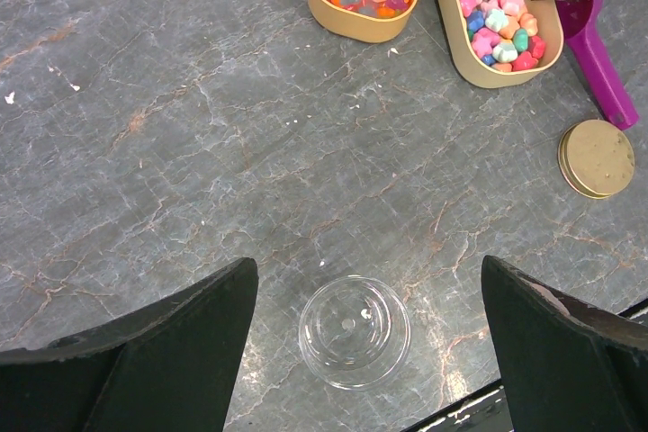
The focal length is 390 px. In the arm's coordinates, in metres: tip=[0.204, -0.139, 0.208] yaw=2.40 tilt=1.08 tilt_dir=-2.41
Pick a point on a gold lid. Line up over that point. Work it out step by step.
Gold lid: pixel (595, 157)
Going straight down, the gripper lands at: (330, 280)
Offset right in the picture ≈ 0.271 m
Offset up in the picture ≈ 0.126 m
Picture right, in the arm's axes = (cos(yaw), sin(yaw)) = (cos(2.40), sin(2.40)) = (-0.737, 0.675)
Picture up, in the arm's axes = (-sin(yaw), cos(yaw)) = (-0.675, -0.737)
Move = offset right × picture right + offset up × picture up = 0.271 × (-0.737, 0.675) + 0.126 × (-0.675, -0.737) = (-0.285, 0.090) m
Goal = tip + move = (0.204, -0.139) + (-0.285, 0.090) = (-0.081, -0.049) m
Length of the move = √((-0.285)² + 0.090²) = 0.299 m
Lined up to begin with (within 0.02 m)? 0.299 ≥ 0.02, so no
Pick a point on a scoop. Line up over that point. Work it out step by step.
Scoop: pixel (611, 85)
Going straight down, the gripper lands at: (330, 280)
Offset right in the picture ≈ 0.283 m
Offset up in the picture ≈ 0.199 m
Picture right, in the arm's axes = (cos(yaw), sin(yaw)) = (cos(2.40), sin(2.40)) = (-0.737, 0.675)
Picture up, in the arm's axes = (-sin(yaw), cos(yaw)) = (-0.675, -0.737)
Move = offset right × picture right + offset up × picture up = 0.283 × (-0.737, 0.675) + 0.199 × (-0.675, -0.737) = (-0.343, 0.044) m
Goal = tip + move = (0.204, -0.139) + (-0.343, 0.044) = (-0.139, -0.095) m
Length of the move = √((-0.343)² + 0.044²) = 0.346 m
Lined up to begin with (within 0.02 m)? 0.346 ≥ 0.02, so no
